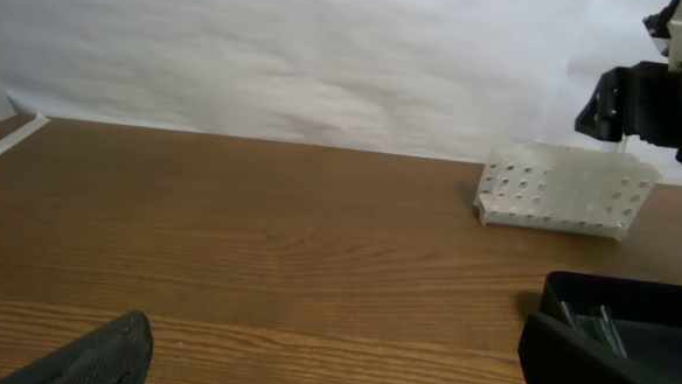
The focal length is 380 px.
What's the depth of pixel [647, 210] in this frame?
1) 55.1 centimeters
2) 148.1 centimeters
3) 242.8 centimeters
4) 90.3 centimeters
1

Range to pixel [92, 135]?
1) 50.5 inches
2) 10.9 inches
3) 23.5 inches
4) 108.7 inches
3

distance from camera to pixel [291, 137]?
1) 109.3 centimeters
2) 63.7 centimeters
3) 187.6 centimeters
2

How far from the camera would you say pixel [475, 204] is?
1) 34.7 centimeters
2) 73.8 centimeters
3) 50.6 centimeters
3

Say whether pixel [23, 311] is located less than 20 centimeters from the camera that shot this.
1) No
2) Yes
1

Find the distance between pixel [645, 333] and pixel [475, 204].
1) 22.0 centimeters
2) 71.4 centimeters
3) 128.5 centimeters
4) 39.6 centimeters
1

